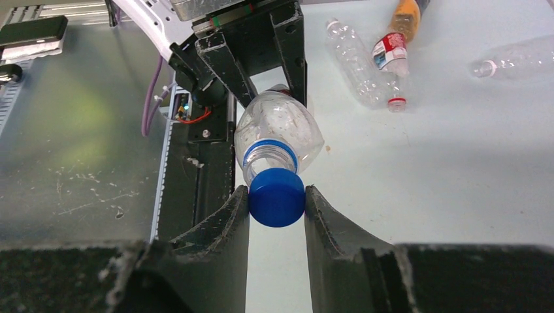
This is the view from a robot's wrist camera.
Relative to the camera, the surface at (438, 167) sits at a depth of 474 mm.
Measured from the camera, the surface at (204, 141) is 513 mm away.
The surface at (212, 186) sits 479 mm from the camera.
Between the surface at (232, 227) and the surface at (139, 132), the one that lies farther from the camera is the surface at (139, 132).
